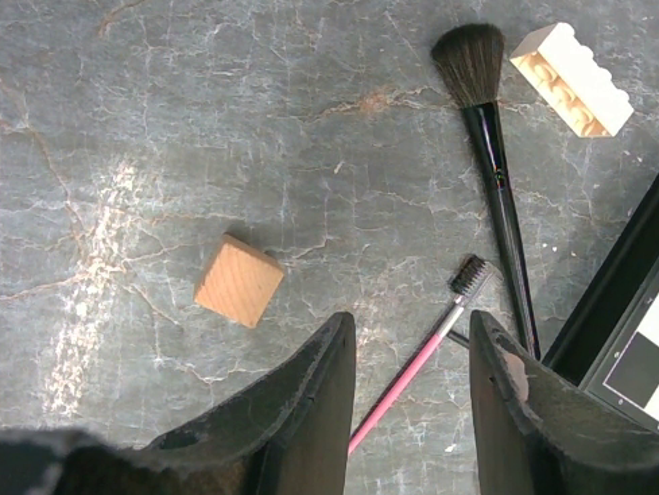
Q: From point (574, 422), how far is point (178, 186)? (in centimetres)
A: ~24.0 centimetres.
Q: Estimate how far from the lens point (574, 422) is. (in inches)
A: ~2.9 inches.
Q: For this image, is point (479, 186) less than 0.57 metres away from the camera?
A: Yep.
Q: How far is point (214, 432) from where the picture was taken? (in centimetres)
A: ~7.8 centimetres.
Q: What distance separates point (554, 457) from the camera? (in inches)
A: ~2.3 inches.
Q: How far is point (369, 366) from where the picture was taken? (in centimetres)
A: ~31.7 centimetres.
